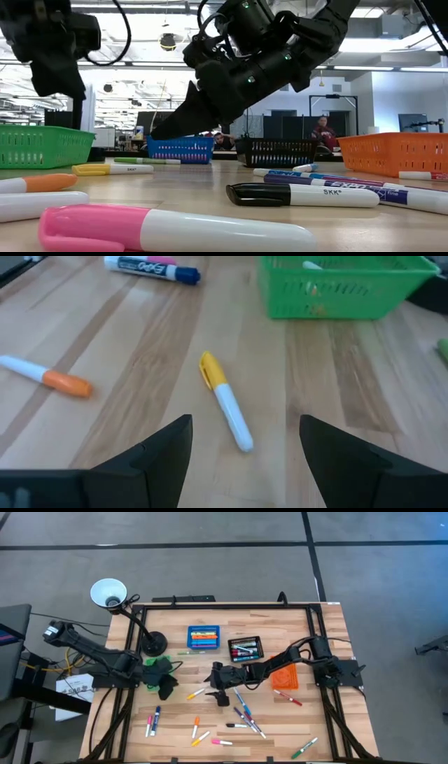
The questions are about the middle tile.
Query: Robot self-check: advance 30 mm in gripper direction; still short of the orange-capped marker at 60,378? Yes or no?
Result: yes
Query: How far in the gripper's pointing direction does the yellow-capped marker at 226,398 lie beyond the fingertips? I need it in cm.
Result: 5.1 cm
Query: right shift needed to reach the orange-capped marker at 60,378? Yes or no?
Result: no
